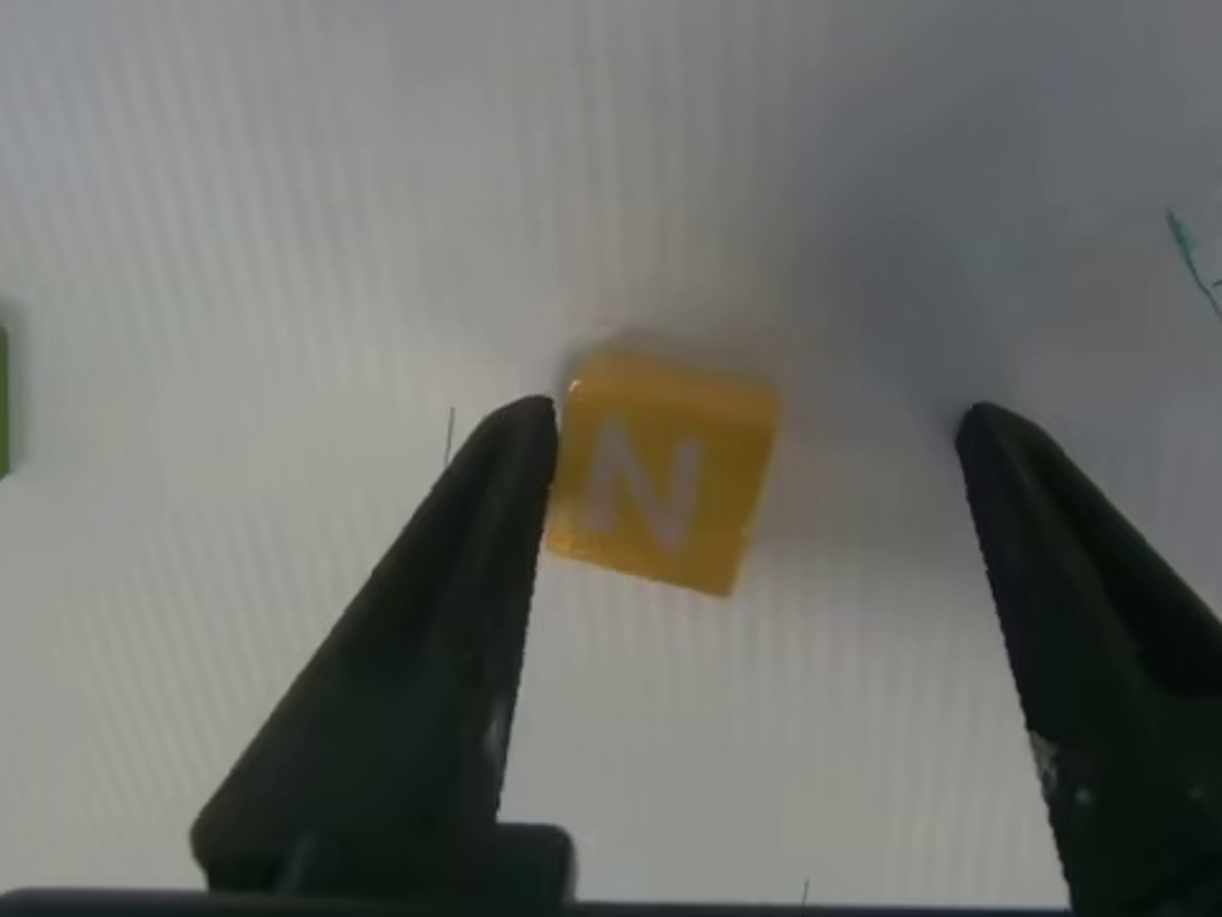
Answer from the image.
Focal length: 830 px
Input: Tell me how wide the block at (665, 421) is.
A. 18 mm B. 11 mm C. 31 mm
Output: C.
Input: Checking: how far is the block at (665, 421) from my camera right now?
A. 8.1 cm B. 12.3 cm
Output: B.
